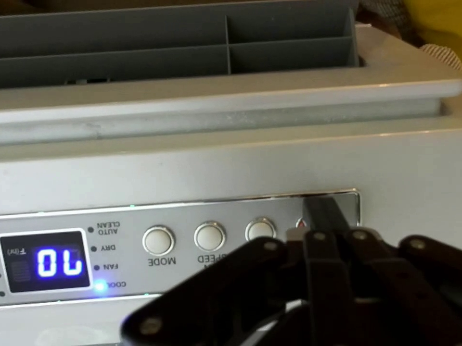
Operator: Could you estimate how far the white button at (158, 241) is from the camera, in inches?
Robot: Approximately 7.0 inches.
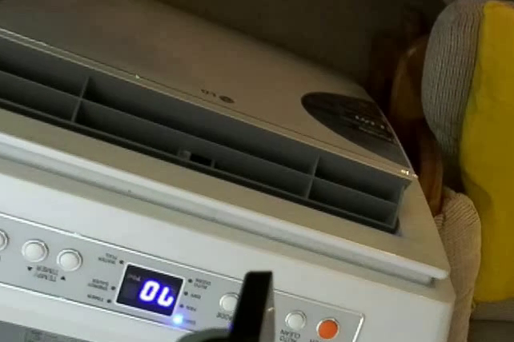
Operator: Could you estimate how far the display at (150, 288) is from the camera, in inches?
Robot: Approximately 16.6 inches.
